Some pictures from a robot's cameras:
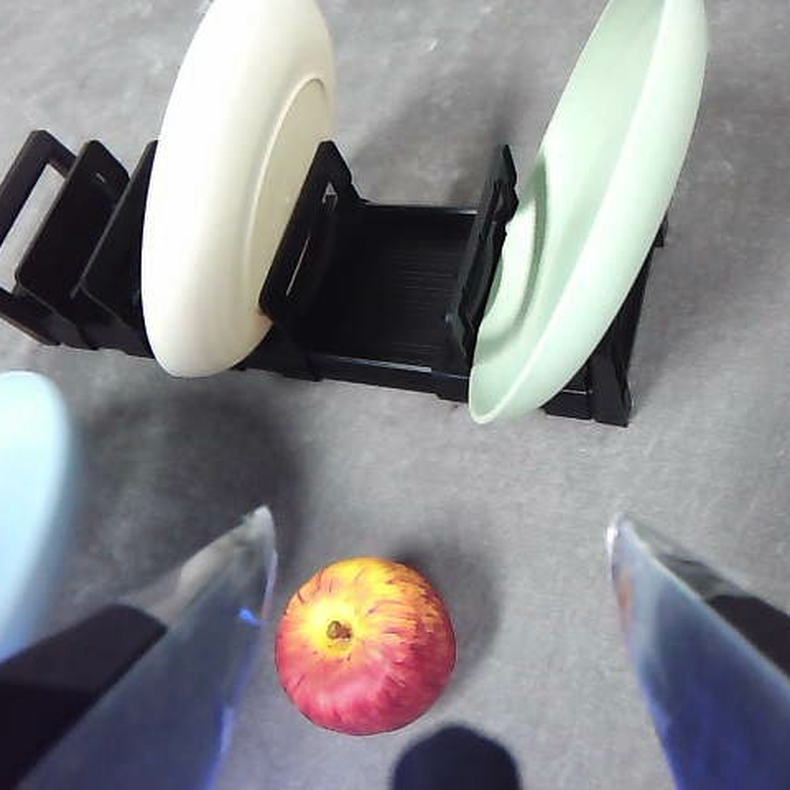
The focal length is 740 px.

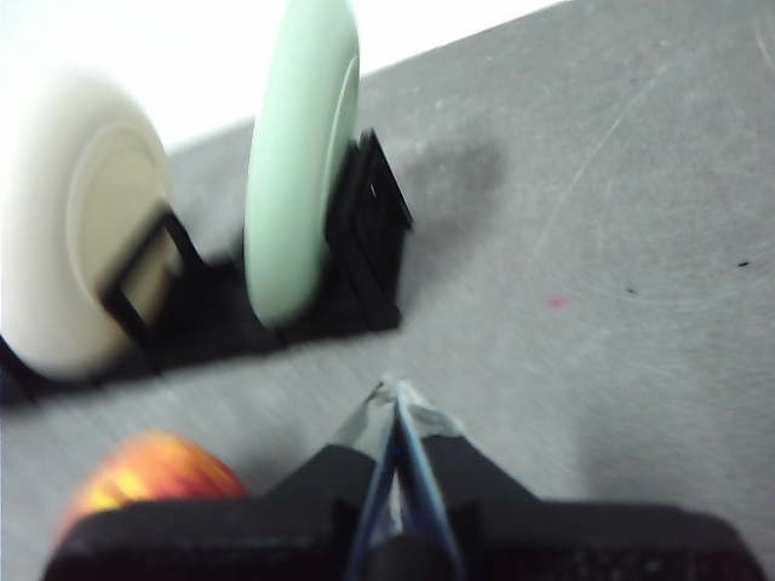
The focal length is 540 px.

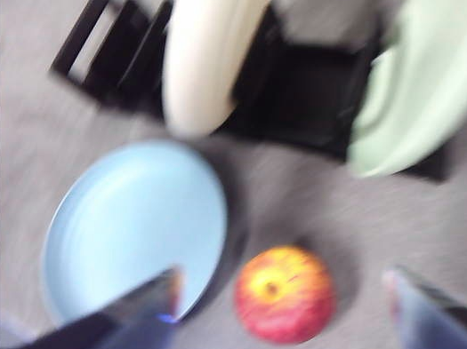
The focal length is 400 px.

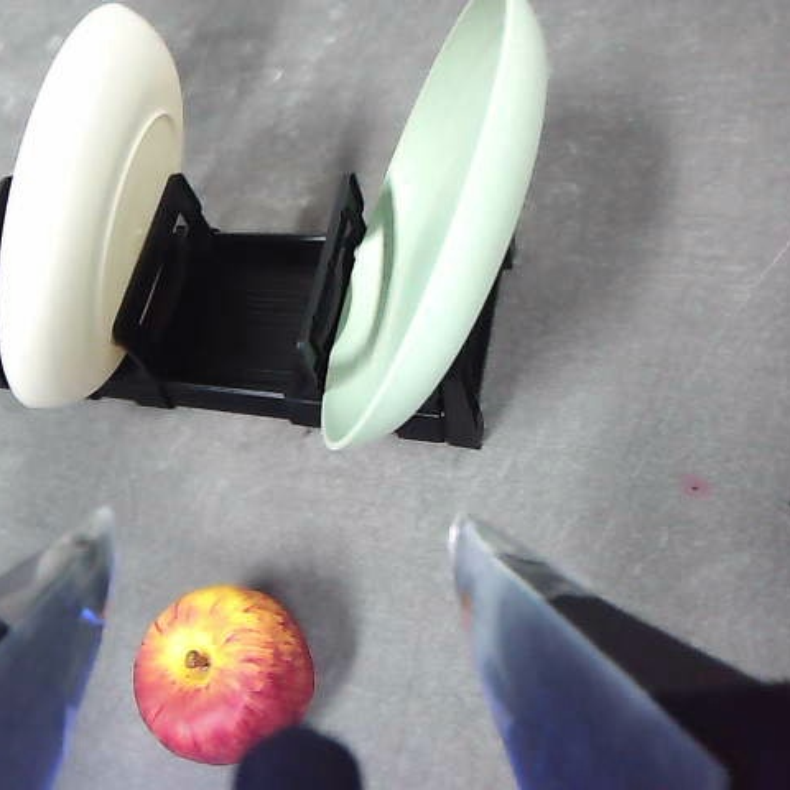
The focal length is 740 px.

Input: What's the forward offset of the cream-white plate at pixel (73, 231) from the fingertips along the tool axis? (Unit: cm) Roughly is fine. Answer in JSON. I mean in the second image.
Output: {"estimate_cm": 19}
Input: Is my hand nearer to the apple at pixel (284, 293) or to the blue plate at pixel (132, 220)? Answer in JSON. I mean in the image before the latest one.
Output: {"estimate": "apple"}
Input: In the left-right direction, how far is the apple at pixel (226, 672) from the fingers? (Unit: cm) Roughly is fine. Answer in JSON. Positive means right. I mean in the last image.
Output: {"right_cm": -2}
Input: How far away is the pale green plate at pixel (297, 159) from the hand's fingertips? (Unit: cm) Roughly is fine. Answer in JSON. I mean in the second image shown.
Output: {"estimate_cm": 14}
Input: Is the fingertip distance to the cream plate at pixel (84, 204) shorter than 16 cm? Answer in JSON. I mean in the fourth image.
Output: {"estimate": false}
